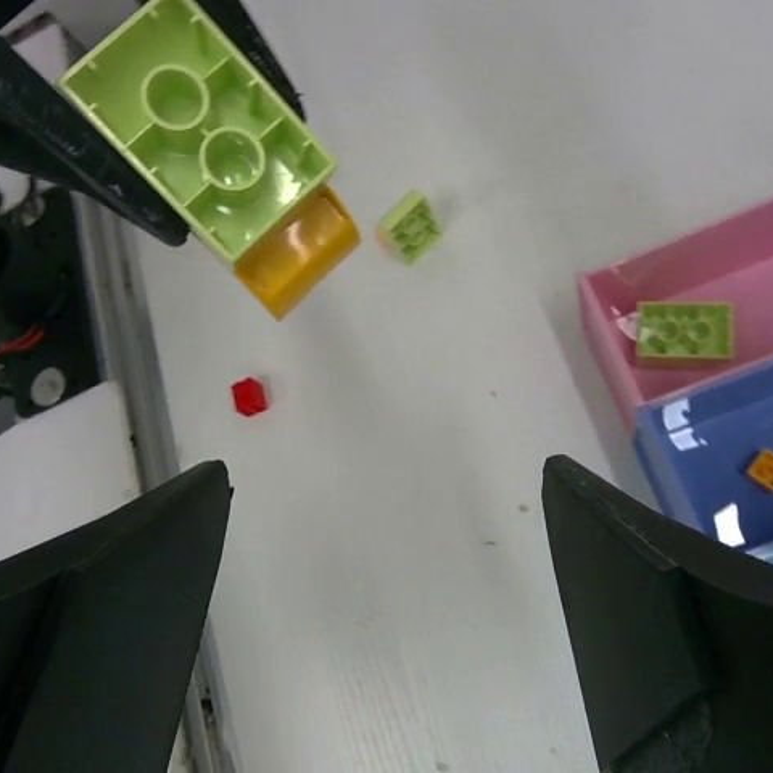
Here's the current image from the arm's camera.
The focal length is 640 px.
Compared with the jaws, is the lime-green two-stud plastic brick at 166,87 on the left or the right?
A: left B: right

A

